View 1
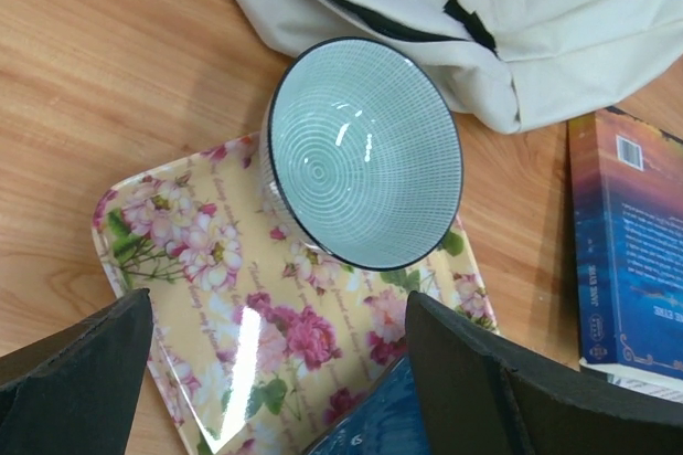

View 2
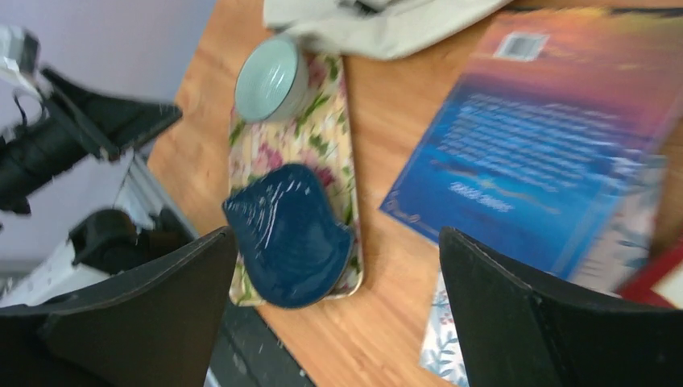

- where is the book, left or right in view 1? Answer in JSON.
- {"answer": "right"}
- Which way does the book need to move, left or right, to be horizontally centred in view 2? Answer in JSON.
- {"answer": "left"}
